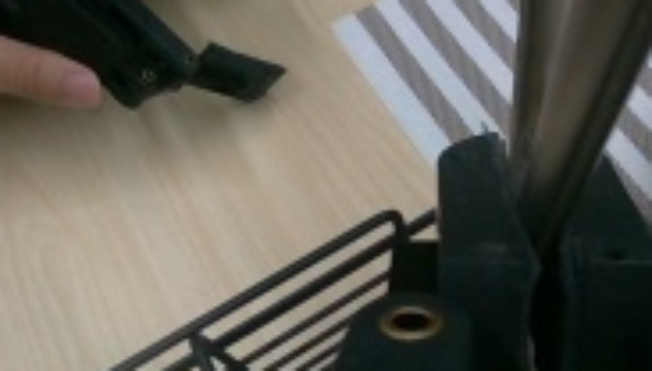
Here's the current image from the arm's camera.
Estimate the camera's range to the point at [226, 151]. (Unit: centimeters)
roughly 36.7cm
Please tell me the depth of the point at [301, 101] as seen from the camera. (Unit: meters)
roughly 0.374m
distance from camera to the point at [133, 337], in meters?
roughly 0.337m
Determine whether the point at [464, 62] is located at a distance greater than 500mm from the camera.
no
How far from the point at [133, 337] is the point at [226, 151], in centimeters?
roughly 9.0cm
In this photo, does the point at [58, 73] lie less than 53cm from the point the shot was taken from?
yes
